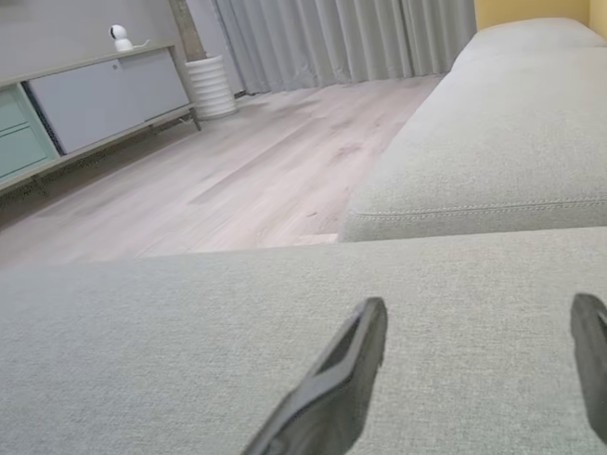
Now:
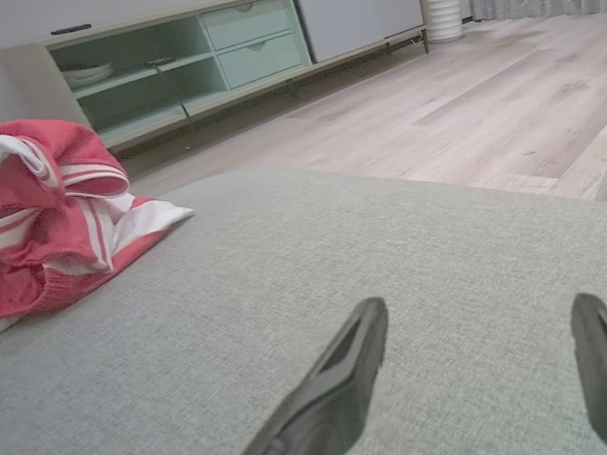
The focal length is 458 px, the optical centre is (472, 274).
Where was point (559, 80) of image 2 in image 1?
[335, 145]
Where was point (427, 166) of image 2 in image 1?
[208, 243]
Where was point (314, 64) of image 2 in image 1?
[62, 156]
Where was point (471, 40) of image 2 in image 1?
[246, 114]
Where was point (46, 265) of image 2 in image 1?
out of view
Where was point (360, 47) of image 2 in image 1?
[118, 133]
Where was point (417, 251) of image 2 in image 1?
[138, 308]
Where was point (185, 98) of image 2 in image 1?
out of view
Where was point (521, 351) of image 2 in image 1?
[205, 352]
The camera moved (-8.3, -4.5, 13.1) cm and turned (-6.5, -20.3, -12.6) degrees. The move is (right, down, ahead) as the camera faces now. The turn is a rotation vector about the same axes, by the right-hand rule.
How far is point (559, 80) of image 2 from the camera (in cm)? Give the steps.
In image 1: (335, 145)
Lens distortion: small
Without the rotation = (335, 145) rotated by (6.5, 20.3, 12.6) degrees = (535, 82)
Disparity in x = 535 − 559 = -24 px
Pixels from centre = 535 − 472 = 63 px
Depth = (focal length × move right − pixels from centre × move ahead) ÷ disparity = (458 × (-8.3) − 63 × 13.1) ÷ (-24) = (-3801.4 − 825.3) ÷ (-24) = -4626.7 ÷ (-24) = 192.8 cm
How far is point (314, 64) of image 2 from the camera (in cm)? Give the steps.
In image 1: (62, 156)
Lens distortion: too large to triangulate
Depth ≈ 218.3 cm
